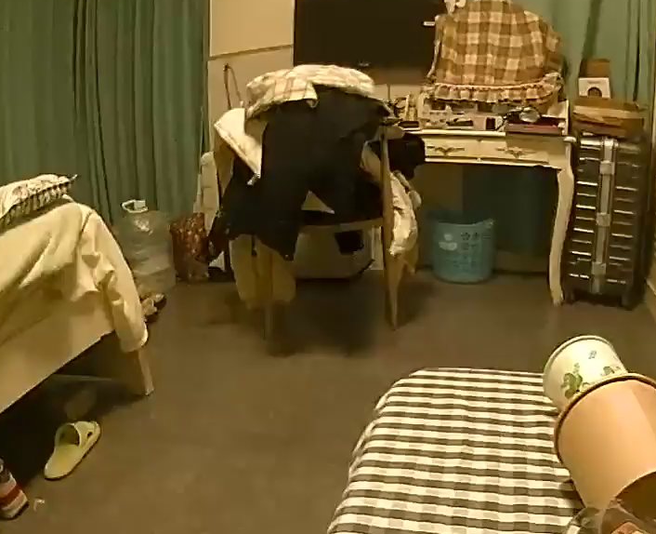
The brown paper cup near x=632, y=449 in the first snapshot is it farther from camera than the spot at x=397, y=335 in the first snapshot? No.
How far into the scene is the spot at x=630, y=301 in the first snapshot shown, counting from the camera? It's roughly 215 cm from the lens.
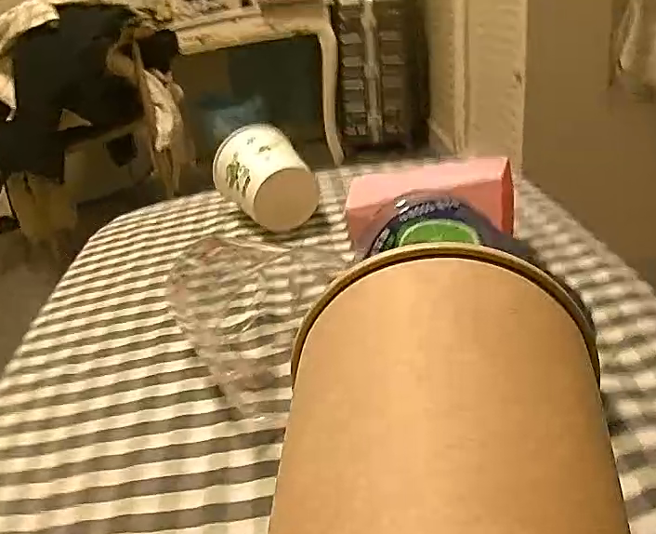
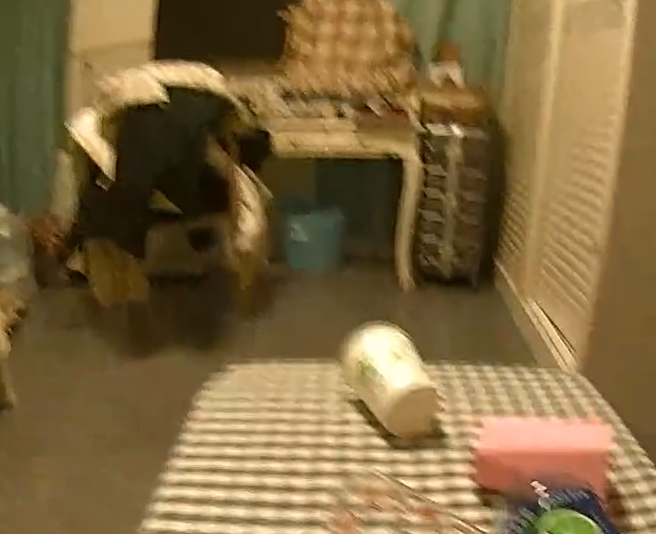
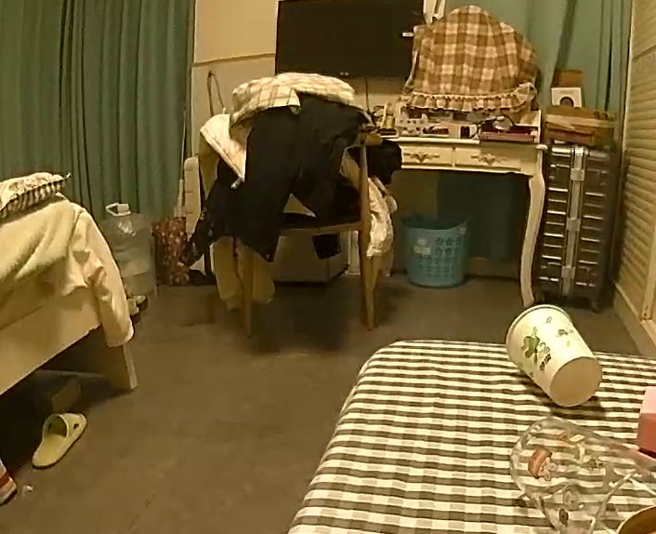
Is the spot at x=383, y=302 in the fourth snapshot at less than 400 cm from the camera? Yes.
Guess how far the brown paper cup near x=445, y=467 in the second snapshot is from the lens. About 7 cm.
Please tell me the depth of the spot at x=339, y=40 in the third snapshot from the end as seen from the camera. The camera is 216 cm from the spot at x=339, y=40 in the third snapshot from the end.
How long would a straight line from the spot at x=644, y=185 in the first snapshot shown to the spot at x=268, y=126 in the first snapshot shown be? About 145 cm.
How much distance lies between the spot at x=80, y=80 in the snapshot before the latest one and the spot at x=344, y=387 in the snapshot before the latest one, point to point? Roughly 291 cm in a straight line.
